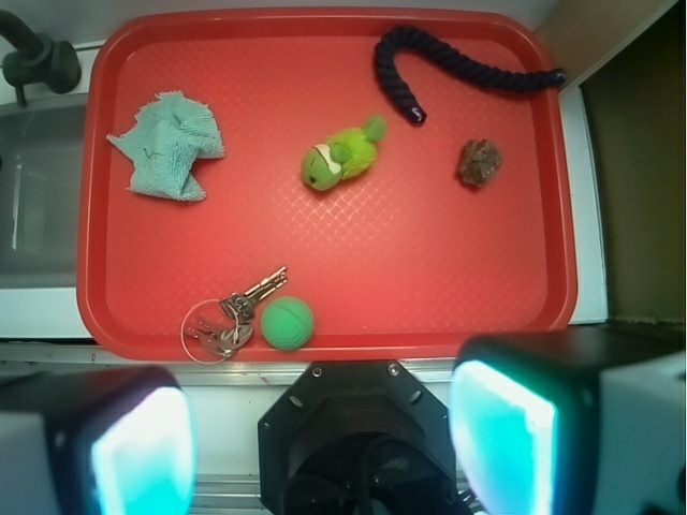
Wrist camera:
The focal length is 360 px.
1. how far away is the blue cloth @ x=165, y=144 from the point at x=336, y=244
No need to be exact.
0.16 meters
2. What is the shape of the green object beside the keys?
The green object beside the keys is round, like a sphere.
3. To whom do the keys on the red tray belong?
The owner of the keys cannot be determined from the photo.
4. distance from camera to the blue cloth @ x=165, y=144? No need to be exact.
0.27 meters
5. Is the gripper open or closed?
The gripper is open.
